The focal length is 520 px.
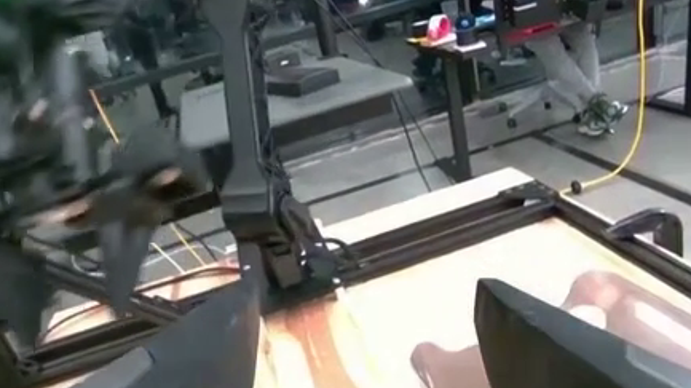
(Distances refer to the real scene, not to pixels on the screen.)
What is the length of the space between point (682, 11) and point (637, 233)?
3.897 m

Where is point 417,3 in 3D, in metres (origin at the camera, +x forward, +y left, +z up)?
(3.488, -0.473, 1.258)

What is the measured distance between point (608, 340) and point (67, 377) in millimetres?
667

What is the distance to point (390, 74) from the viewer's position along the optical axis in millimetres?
1081

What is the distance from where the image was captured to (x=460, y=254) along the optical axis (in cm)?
66.5

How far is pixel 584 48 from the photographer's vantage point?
286.6cm

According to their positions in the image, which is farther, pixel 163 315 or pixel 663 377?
pixel 163 315

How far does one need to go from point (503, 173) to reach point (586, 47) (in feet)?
7.911

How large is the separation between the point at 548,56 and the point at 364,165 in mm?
1200

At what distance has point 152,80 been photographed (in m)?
3.287

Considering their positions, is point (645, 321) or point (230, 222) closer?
point (645, 321)

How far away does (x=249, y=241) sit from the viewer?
1.980 ft

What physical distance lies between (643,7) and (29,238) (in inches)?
102.16

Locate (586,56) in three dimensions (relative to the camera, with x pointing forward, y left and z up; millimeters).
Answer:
(2877, -1309, 745)

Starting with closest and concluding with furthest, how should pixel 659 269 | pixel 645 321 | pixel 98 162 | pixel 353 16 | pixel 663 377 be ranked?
pixel 663 377
pixel 98 162
pixel 645 321
pixel 659 269
pixel 353 16

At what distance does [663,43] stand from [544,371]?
438.5 cm

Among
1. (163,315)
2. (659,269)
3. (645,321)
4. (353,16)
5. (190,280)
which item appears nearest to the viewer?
(645,321)

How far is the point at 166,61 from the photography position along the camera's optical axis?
328.4cm

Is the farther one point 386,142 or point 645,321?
point 386,142

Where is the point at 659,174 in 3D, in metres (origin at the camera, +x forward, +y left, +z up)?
(2.342, -1.396, 0.083)

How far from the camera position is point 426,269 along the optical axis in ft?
2.134

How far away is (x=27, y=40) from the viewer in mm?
294

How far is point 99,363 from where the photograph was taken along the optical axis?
0.602 metres
